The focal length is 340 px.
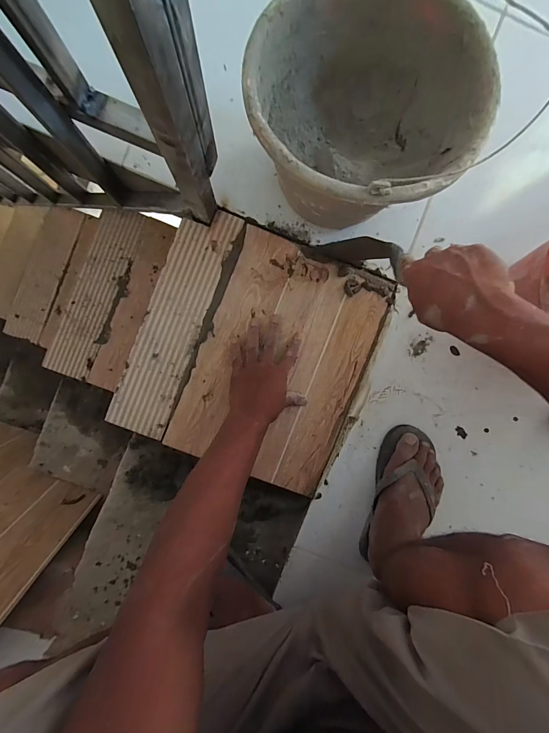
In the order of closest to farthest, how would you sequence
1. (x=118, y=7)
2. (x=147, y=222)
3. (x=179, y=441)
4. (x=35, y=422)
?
1. (x=118, y=7)
2. (x=179, y=441)
3. (x=147, y=222)
4. (x=35, y=422)

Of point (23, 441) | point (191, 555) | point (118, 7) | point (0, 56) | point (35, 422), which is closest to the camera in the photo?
point (118, 7)

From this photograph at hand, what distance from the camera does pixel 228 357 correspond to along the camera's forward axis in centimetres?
56.5

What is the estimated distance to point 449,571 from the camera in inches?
10.38

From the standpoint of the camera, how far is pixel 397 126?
497 mm

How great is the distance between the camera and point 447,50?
0.41m

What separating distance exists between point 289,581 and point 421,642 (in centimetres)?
40.3

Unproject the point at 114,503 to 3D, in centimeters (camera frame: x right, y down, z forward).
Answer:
(-29.7, 25.3, 62.5)

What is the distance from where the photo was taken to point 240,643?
389 millimetres

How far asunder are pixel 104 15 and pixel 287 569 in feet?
2.32

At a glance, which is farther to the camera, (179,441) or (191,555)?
(179,441)

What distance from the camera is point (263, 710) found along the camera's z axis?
0.33m

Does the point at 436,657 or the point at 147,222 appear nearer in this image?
the point at 436,657

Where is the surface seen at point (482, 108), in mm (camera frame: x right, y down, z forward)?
(248, -308, 401)

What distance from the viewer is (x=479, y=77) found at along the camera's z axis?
396 millimetres

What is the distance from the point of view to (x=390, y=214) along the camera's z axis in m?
0.58

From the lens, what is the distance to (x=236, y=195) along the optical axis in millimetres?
563

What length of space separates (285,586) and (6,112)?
0.88 metres

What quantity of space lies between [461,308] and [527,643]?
0.826 ft

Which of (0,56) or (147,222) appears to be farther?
(147,222)

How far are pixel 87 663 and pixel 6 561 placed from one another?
1.622ft

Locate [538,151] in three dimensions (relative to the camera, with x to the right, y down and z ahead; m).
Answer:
(0.472, -0.385, 0.603)

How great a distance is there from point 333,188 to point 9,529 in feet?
2.79
